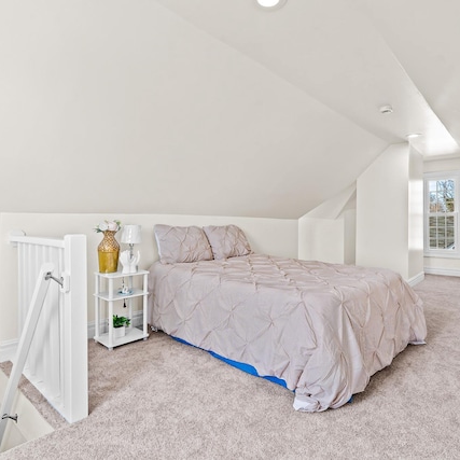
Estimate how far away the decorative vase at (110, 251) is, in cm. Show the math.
Opposite edges: (108, 230), (108, 273)
Actual size ≈ 34.2 cm
Apparent size = 273 - 230 = 43 px
Focal length ≈ 350 px
Distance = focal length * actual size / apparent size = 350 * 34.2 / 43 = 278.4 cm
